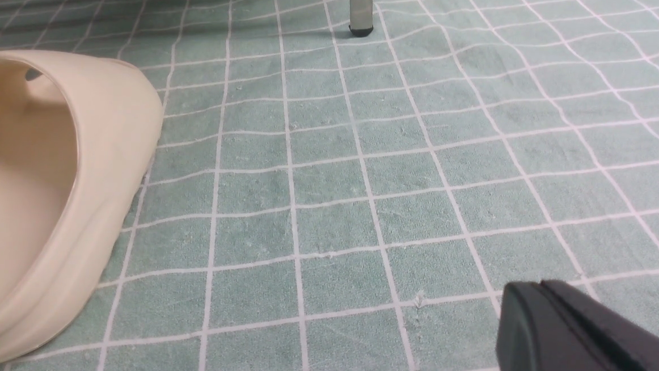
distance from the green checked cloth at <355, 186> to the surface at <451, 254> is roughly 76 mm
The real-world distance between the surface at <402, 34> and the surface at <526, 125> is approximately 161 mm.
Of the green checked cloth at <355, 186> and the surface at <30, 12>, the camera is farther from the surface at <30, 12>.
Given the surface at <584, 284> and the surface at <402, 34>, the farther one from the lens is the surface at <402, 34>.
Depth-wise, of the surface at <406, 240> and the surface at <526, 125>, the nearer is the surface at <406, 240>.
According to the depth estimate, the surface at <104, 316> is 263 mm from the camera.
